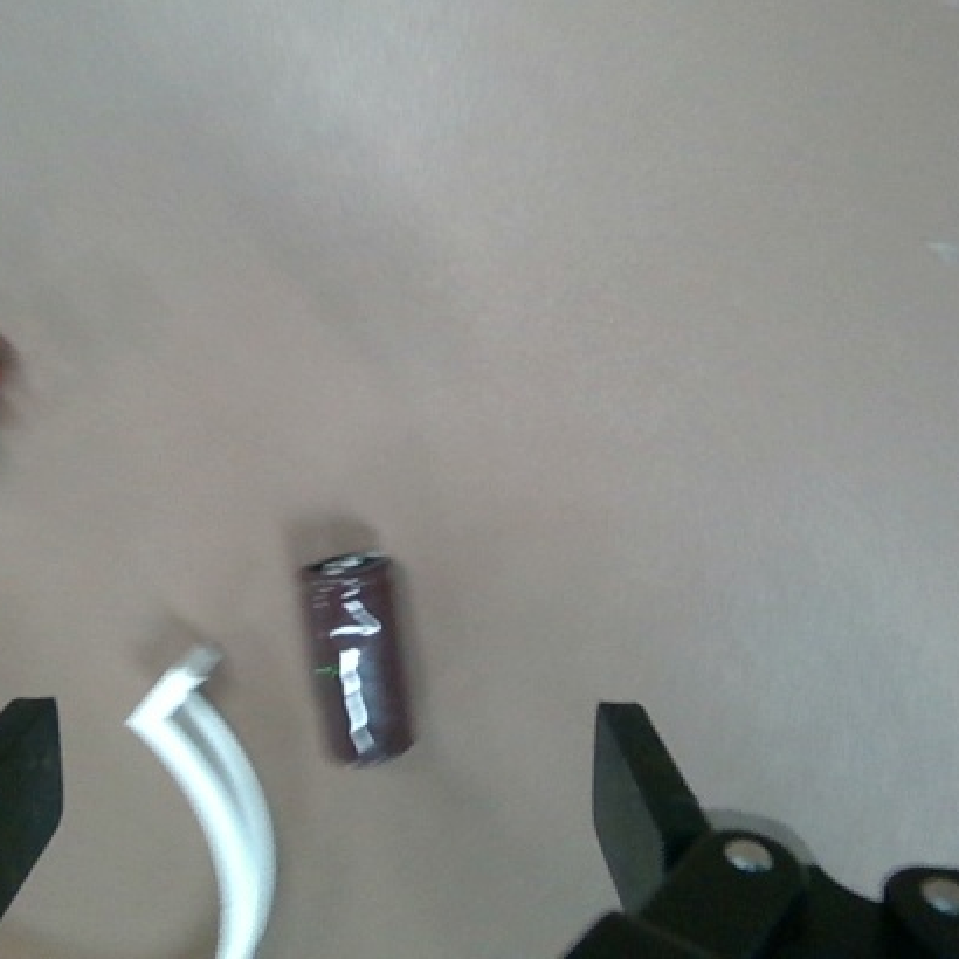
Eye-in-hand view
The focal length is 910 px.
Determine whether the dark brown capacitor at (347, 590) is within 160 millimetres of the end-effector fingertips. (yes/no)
yes

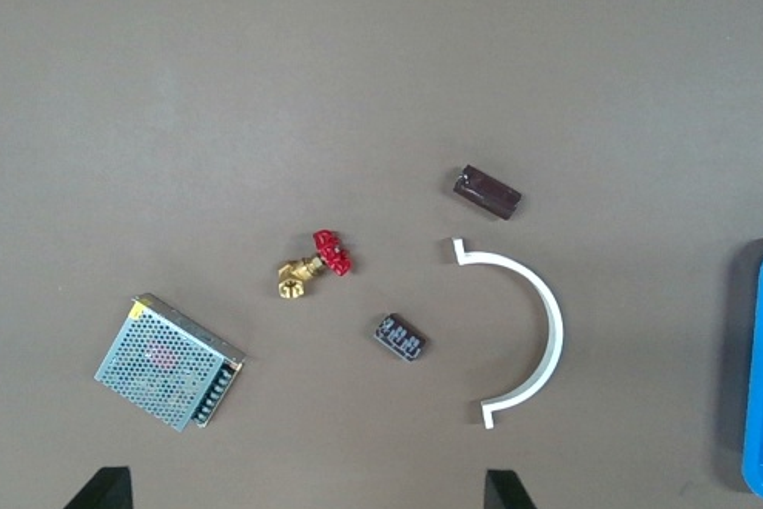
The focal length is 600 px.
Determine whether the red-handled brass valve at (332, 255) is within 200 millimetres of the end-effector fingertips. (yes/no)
no

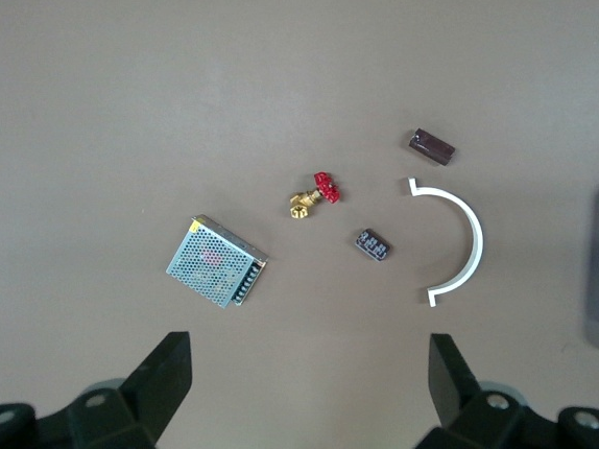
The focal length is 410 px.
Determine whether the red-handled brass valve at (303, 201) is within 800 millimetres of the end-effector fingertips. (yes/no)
yes

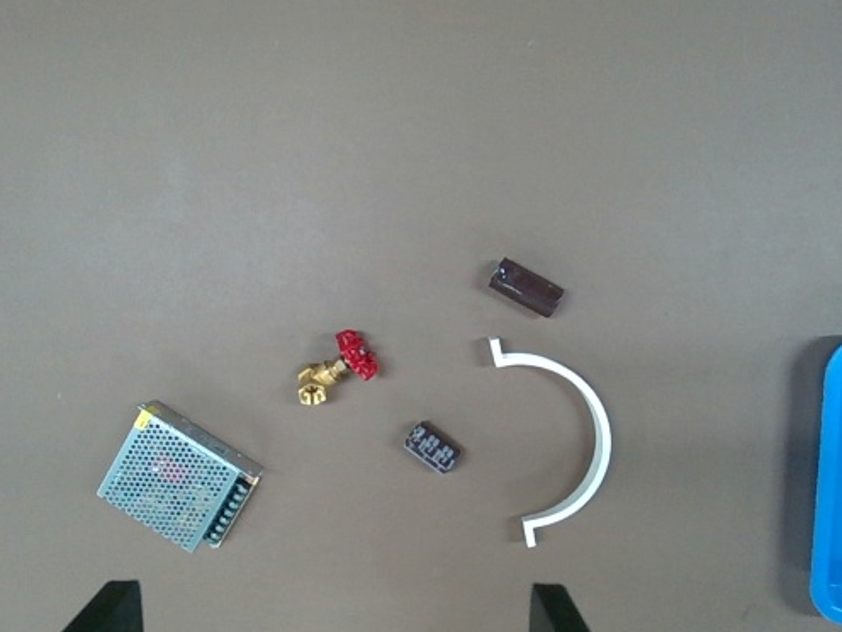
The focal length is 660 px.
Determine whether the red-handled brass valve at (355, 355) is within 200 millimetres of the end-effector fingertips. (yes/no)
no

